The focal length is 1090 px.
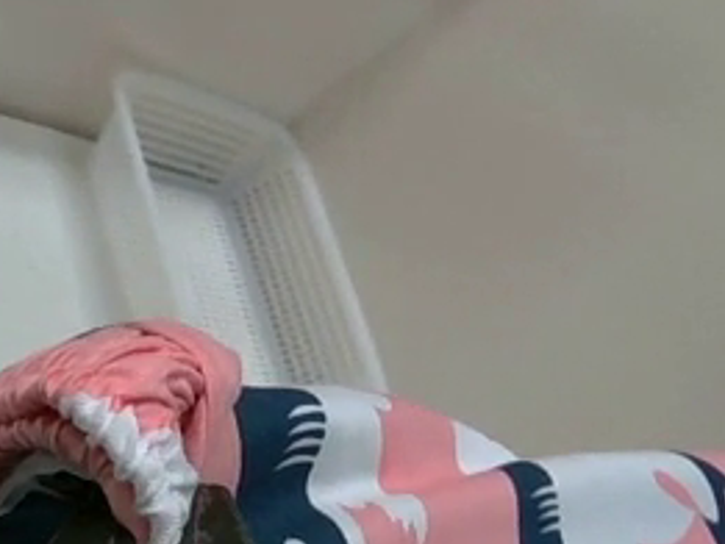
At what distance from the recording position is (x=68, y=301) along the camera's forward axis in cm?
95.3

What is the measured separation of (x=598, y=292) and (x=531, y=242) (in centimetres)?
8.2

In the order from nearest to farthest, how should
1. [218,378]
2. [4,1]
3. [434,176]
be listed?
[218,378]
[4,1]
[434,176]

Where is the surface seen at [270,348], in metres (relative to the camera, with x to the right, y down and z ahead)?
(-0.096, 0.080, 1.145)

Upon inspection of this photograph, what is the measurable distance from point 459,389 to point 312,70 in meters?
0.357

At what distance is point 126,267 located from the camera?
99.6cm

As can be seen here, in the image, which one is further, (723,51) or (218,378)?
(723,51)

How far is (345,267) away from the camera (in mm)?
1145

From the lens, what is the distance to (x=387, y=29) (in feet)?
3.657

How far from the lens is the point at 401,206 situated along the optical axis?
1.119 m

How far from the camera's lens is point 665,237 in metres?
0.950

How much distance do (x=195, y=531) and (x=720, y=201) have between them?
867mm

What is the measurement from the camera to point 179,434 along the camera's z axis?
13.6 cm

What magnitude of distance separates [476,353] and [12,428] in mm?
929

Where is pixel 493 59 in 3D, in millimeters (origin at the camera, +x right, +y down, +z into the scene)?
(119, -198, 1075)

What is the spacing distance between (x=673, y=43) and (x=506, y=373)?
0.312 metres

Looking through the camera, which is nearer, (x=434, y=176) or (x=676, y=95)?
(x=676, y=95)

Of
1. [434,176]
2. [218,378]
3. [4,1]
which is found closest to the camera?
[218,378]

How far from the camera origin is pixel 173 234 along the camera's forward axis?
112.1 cm

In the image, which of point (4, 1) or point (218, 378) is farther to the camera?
point (4, 1)

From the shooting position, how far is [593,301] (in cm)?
98.1

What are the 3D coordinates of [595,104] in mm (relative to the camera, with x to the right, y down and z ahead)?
(200, -144, 1003)

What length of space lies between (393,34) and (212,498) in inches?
40.44
